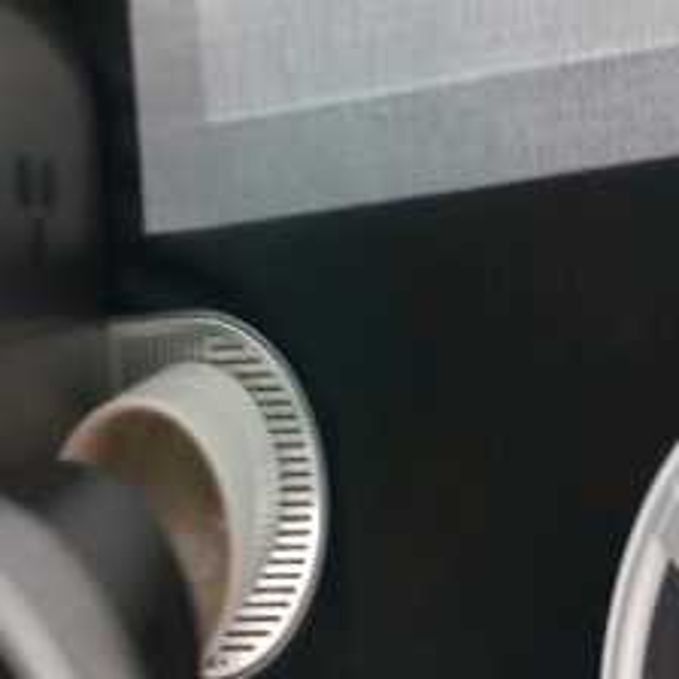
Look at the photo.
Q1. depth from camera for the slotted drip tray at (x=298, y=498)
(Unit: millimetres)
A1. The depth is 429 mm.

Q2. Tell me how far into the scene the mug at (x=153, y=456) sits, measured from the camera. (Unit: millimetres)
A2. Somewhere near 430 mm.

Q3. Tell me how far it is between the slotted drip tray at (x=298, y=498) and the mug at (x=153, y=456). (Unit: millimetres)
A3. My estimate is 85 mm.

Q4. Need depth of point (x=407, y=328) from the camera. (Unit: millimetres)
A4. Close to 442 mm.

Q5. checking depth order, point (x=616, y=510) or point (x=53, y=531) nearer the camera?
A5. Point (x=53, y=531) is closest.

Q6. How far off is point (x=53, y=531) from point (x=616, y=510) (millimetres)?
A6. approx 334 mm

